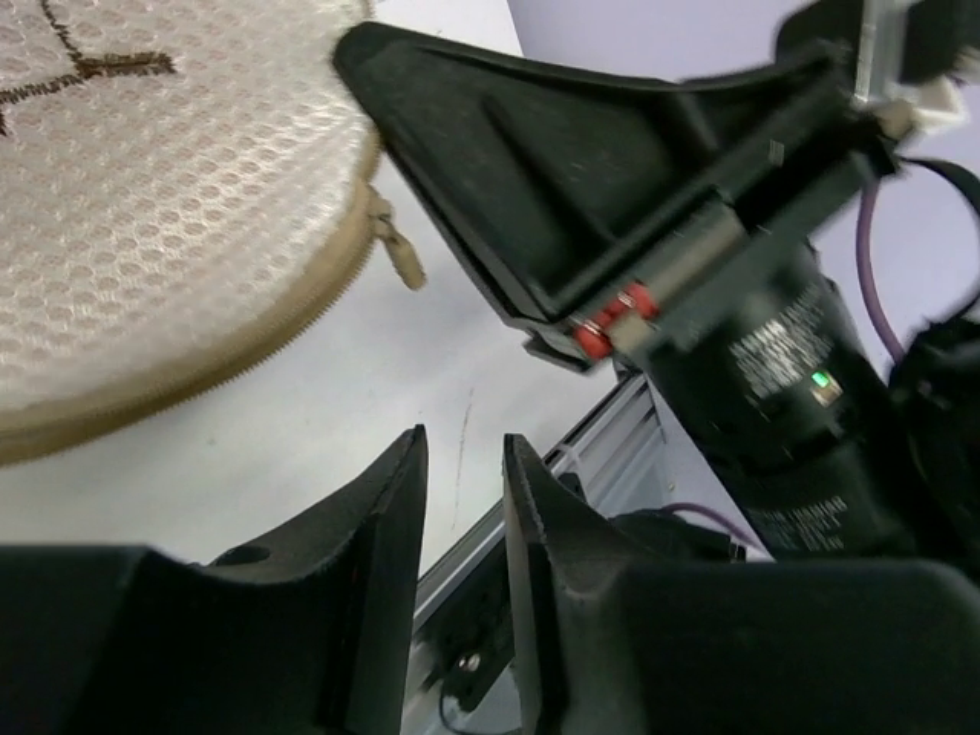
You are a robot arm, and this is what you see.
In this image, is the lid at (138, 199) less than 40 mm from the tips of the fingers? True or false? False.
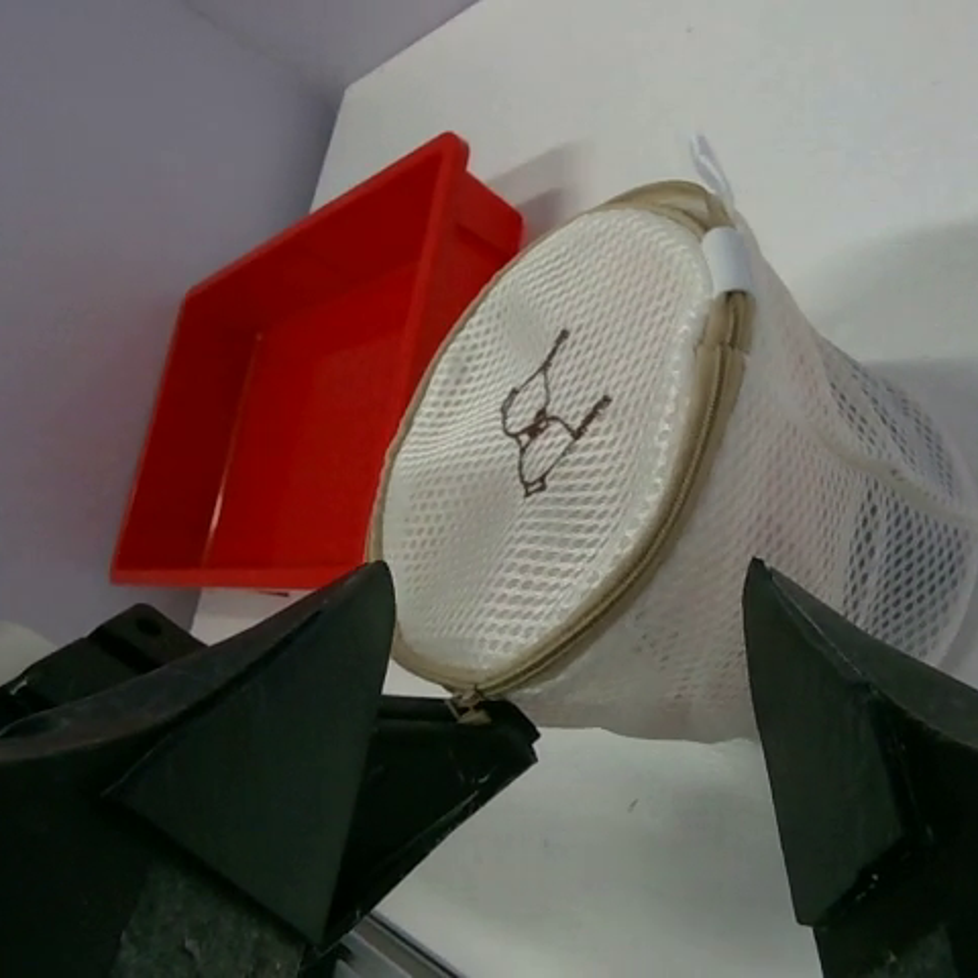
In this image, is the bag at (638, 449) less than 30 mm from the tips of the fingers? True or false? False.
